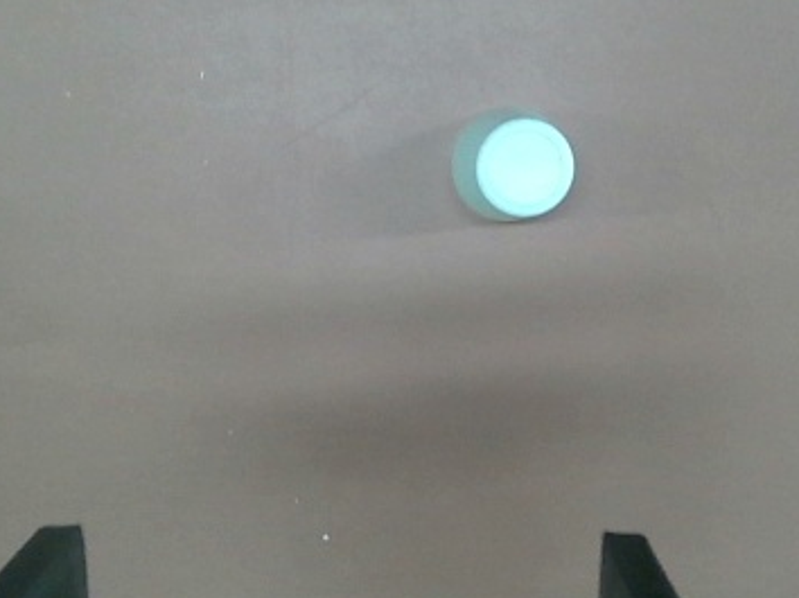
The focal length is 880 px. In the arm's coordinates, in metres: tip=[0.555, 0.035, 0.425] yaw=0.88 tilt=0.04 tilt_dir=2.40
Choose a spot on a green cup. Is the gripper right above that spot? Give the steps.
Green cup: at (513, 168)
Going straight down, the gripper lands at: (386, 275)
Error right in the picture ~ 0.074 m
Error up in the picture ~ 0.071 m
Picture right, in the arm's axes = (cos(yaw), sin(yaw)) = (cos(0.88), sin(0.88)) = (0.637, 0.771)
Picture up, in the arm's axes = (-sin(yaw), cos(yaw)) = (-0.771, 0.637)
Move = error right * picture right + error up * picture up = 0.074 * (0.637, 0.771) + 0.071 * (-0.771, 0.637) = (-0.008, 0.102) m
New position = tip + move = (0.555, 0.035) + (-0.008, 0.102) = (0.547, 0.137) m
Length of the move = sqrt((-0.008)**2 + 0.102**2) = 0.102 m
Lined up (within 0.02 m)? 0.102 >= 0.02, so no
